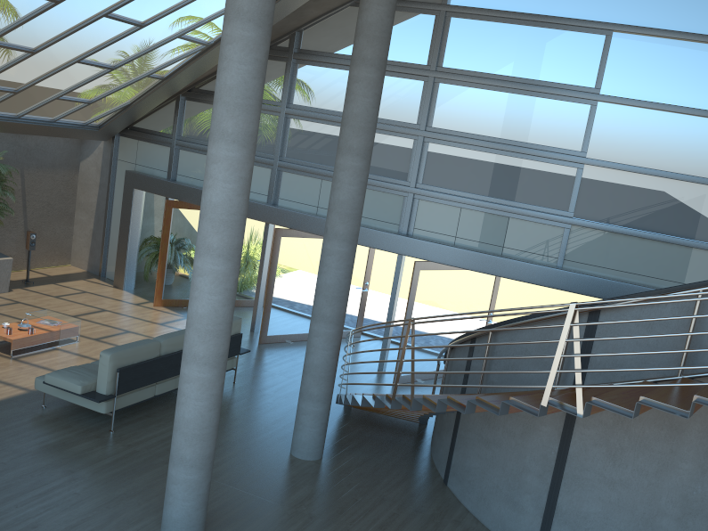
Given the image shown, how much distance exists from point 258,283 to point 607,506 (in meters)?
8.20

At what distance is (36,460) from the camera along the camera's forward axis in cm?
797

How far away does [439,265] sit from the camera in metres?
12.3

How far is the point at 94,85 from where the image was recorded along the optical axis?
1294cm

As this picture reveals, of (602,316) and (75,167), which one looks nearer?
(602,316)

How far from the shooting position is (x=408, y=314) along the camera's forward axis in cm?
1204

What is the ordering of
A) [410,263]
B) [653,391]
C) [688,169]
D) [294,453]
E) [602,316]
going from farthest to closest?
[410,263], [688,169], [294,453], [602,316], [653,391]

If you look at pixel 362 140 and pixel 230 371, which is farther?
pixel 230 371

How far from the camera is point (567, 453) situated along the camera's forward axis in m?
7.13

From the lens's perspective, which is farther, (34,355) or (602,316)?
(34,355)

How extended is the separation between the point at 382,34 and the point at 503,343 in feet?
12.3

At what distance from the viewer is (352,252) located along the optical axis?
8632 mm

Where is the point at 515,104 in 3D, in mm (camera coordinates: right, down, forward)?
(2372, -2361, 11622)

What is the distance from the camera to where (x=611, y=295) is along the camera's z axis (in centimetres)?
1113

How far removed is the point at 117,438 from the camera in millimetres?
8756

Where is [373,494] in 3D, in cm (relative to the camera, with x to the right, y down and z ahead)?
(21, 244, 837)

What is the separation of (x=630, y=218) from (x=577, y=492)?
5348mm

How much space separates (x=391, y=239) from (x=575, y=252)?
2.79m

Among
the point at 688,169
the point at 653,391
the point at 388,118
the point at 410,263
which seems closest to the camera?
the point at 653,391

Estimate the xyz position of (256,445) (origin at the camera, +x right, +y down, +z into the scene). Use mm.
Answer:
(-1128, 2089, 9167)

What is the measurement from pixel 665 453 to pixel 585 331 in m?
1.23

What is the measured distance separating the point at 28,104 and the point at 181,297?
13.8 ft

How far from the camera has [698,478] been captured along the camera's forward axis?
6.31 m
